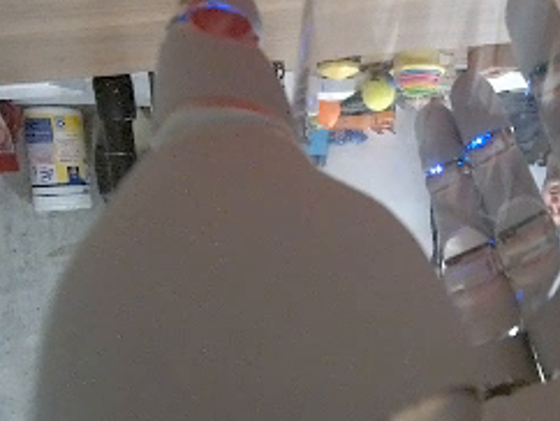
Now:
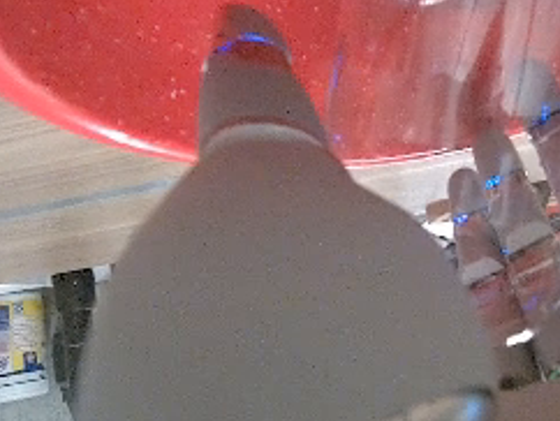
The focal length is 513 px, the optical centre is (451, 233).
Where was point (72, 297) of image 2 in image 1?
[113, 105]
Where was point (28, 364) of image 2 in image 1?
[72, 178]
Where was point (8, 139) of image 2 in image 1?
out of view
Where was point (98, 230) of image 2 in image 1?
[135, 20]
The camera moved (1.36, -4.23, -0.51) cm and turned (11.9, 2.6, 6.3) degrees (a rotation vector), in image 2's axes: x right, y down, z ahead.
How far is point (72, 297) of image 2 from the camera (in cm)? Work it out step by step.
Match in image 1: (113, 105)
Lens distortion: small, but non-square pixels can throw off triangulation
Estimated depth ≈ 68.1 cm
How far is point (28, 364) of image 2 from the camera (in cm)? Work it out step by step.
Match in image 1: (72, 178)
Lens distortion: small, but non-square pixels can throw off triangulation
Estimated depth ≈ 107.8 cm
